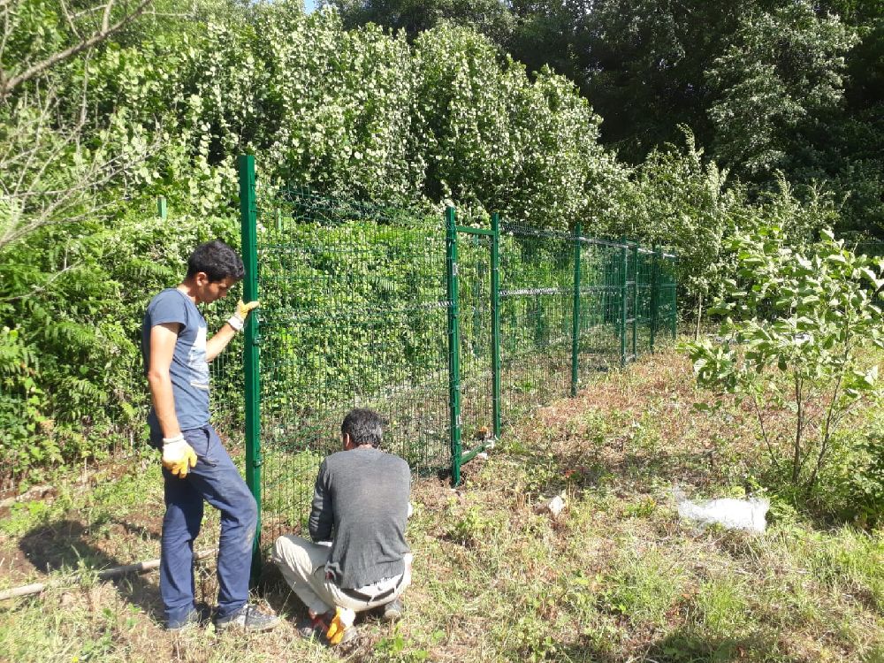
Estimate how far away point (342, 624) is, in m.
2.92
